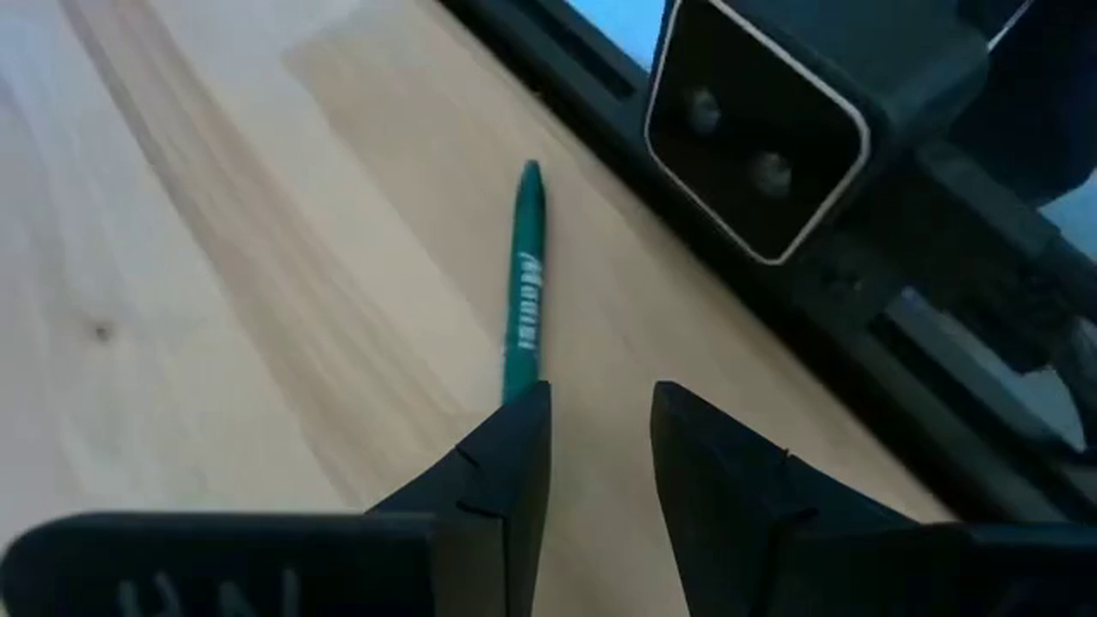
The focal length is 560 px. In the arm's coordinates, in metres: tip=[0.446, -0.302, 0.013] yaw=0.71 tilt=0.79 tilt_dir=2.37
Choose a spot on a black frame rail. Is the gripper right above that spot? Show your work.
Black frame rail: pixel (806, 326)
Where the gripper would land: (605, 426)
Gap right in the picture: about 0.045 m
Gap up in the picture: about 0.020 m
Picture right, in the arm's axes = (cos(yaw), sin(yaw)) = (cos(0.71), sin(0.71)) = (0.758, 0.652)
Picture up, in the arm's axes = (-sin(yaw), cos(yaw)) = (-0.652, 0.758)
Move = gap right * picture right + gap up * picture up = 0.045 * (0.758, 0.652) + 0.020 * (-0.652, 0.758) = (0.021, 0.044) m
New position = tip + move = (0.446, -0.302) + (0.021, 0.044) = (0.467, -0.258) m
Distance to move = sqrt(0.021^2 + 0.044^2) = 0.049 m
Lined up (within 0.02 m)? 0.049 >= 0.02, so no
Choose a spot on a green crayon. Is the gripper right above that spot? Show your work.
Green crayon: pixel (521, 287)
Where the gripper would land: (605, 426)
Gap right in the picture: about -0.017 m
Gap up in the picture: about 0.032 m
Picture right, in the arm's axes = (cos(yaw), sin(yaw)) = (cos(0.71), sin(0.71)) = (0.758, 0.652)
Picture up, in the arm's axes = (-sin(yaw), cos(yaw)) = (-0.652, 0.758)
Move = gap right * picture right + gap up * picture up = -0.017 * (0.758, 0.652) + 0.032 * (-0.652, 0.758) = (-0.034, 0.013) m
New position = tip + move = (0.446, -0.302) + (-0.034, 0.013) = (0.412, -0.289) m
Distance to move = sqrt((-0.034)^2 + 0.013^2) = 0.036 m
Lined up (within 0.02 m)? 0.036 >= 0.02, so no
